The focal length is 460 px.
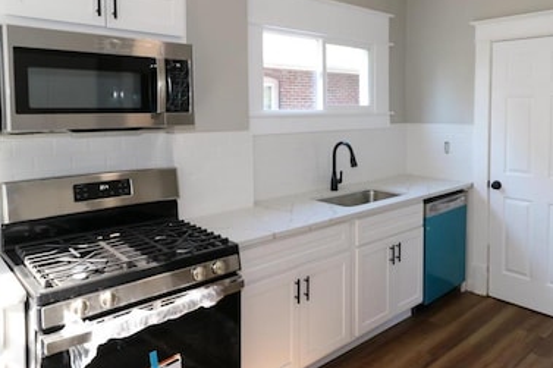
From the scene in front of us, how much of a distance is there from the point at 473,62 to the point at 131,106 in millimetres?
2636

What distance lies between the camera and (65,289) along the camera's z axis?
1.64 meters

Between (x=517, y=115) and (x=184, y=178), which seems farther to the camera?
(x=517, y=115)

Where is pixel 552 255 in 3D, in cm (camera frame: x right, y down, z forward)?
(199, 52, 317)

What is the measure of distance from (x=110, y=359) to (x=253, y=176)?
143 centimetres

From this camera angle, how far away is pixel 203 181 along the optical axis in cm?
265

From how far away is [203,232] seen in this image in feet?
7.43

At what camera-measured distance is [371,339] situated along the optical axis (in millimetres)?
3057

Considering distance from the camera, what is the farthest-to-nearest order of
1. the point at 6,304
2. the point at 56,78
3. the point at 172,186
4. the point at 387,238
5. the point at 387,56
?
1. the point at 387,56
2. the point at 387,238
3. the point at 172,186
4. the point at 56,78
5. the point at 6,304

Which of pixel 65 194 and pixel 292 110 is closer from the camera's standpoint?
pixel 65 194

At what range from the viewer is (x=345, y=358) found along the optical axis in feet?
9.42

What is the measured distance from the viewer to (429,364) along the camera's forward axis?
2.75 metres

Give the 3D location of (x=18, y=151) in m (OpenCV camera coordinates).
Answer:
(-1.11, -0.15, 2.13)

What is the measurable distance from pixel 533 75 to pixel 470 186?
0.98 m

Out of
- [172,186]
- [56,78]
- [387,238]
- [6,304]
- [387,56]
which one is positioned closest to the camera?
[6,304]

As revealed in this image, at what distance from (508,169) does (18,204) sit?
3108mm

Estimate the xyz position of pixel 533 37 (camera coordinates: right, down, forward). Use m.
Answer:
(1.85, -1.05, 3.03)

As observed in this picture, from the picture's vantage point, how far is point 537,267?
128 inches

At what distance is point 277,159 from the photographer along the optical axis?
3.12 meters

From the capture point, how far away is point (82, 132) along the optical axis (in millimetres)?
2211

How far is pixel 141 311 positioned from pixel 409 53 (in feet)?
10.2

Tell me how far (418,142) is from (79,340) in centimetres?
308

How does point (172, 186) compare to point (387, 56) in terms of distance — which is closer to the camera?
point (172, 186)
